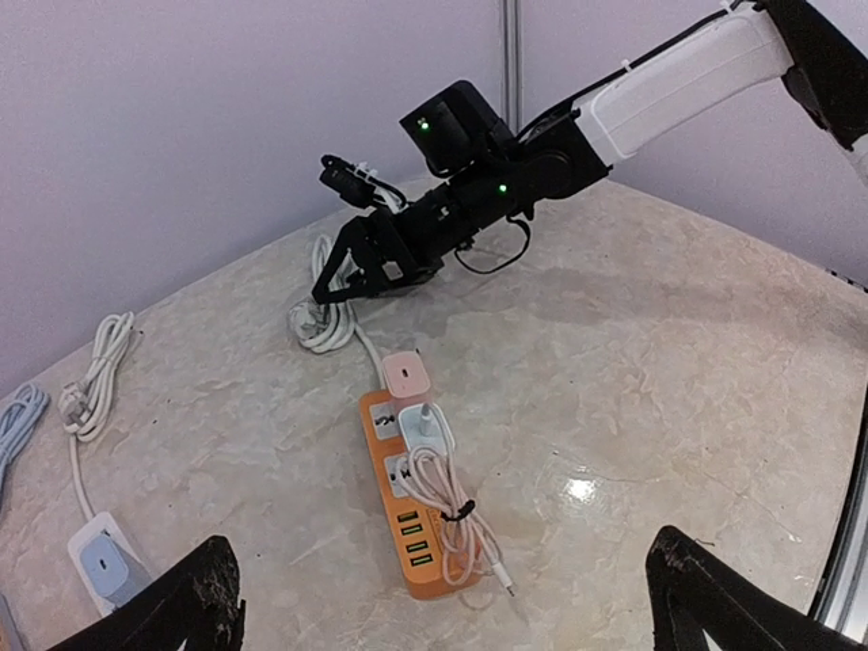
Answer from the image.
Query: Which direction in the picture, left or right, would the white power strip @ [103, 522] travel if it were pushed directly away from the gripper?
Result: left
Query: Is pulling the white power strip @ [103, 522] to the left in the photo a way to move it away from the orange power strip @ [414, 522]?
Result: yes
